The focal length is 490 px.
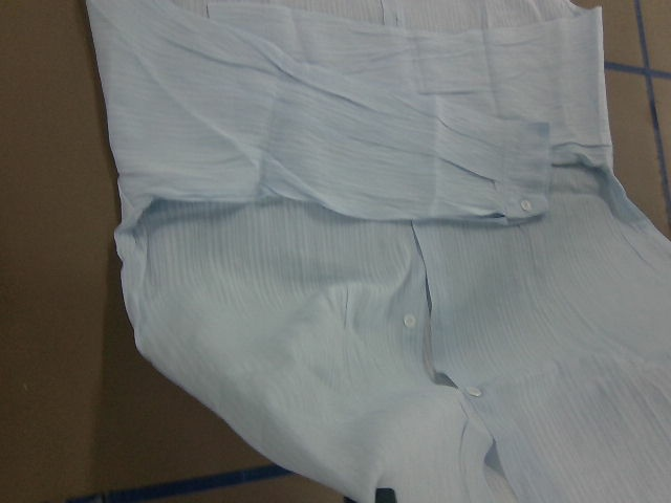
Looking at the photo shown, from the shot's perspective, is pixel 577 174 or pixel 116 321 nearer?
pixel 116 321

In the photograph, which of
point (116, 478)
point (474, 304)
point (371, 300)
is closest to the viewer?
point (116, 478)

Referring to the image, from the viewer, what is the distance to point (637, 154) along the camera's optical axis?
1.961 ft

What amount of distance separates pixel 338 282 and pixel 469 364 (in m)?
0.148

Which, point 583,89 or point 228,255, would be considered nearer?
point 228,255

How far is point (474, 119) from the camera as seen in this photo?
0.514 m

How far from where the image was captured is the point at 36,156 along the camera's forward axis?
14.41 inches

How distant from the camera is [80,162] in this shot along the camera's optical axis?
377 mm

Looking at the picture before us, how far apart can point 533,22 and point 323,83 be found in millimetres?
281

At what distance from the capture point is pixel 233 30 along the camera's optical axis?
1.415ft

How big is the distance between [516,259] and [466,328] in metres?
0.097

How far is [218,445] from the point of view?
383 millimetres

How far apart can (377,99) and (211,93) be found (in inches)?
6.26

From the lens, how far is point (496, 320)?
48.8 cm

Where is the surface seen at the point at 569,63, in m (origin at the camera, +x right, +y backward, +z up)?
(0.273, -0.569, 0.224)

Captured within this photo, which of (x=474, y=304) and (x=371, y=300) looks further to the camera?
(x=474, y=304)

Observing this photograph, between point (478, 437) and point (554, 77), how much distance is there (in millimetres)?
430

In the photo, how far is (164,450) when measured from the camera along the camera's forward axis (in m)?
0.369

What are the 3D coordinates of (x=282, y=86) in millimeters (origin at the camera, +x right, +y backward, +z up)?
(-49, -443, 153)

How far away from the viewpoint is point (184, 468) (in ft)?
1.221

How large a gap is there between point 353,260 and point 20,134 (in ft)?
0.924

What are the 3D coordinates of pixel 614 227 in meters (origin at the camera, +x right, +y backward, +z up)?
(0.323, -0.563, 0.031)

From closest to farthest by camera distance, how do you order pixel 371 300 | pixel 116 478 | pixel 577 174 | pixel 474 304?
pixel 116 478
pixel 371 300
pixel 474 304
pixel 577 174
